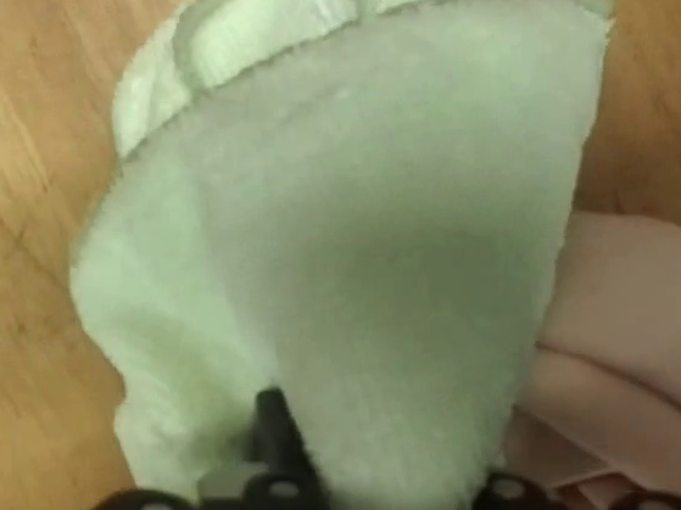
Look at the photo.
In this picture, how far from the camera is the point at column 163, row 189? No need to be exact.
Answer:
16 centimeters.
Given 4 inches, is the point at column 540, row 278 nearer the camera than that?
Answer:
No.
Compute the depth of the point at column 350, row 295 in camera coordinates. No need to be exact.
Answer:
15 centimeters.
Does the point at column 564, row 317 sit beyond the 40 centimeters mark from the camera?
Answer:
No.
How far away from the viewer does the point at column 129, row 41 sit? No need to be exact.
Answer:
21 centimeters.
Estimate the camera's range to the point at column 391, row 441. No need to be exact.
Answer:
14 centimeters.
